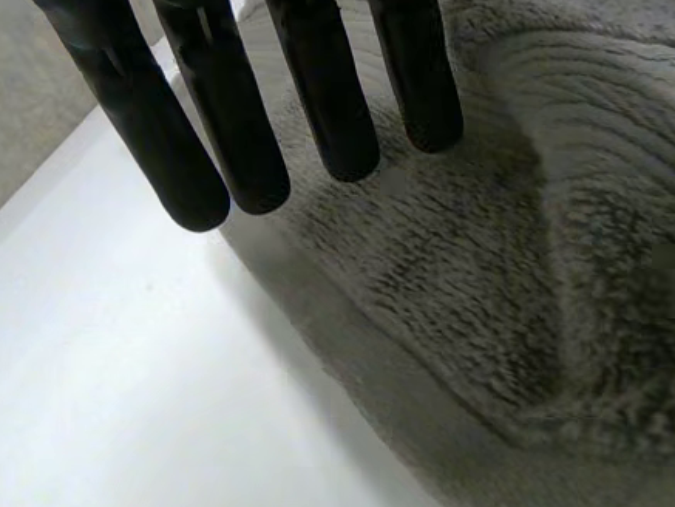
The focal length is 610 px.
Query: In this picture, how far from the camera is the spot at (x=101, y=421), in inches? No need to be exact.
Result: Around 8 inches.
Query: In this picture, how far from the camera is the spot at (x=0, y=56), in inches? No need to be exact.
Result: Around 23 inches.
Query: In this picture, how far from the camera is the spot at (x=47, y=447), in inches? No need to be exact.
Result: Around 9 inches.
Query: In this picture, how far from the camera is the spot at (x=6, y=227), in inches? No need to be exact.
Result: Around 22 inches.
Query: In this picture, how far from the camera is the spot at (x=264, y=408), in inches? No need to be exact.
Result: Around 6 inches.
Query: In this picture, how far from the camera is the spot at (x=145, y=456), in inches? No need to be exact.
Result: Around 7 inches.
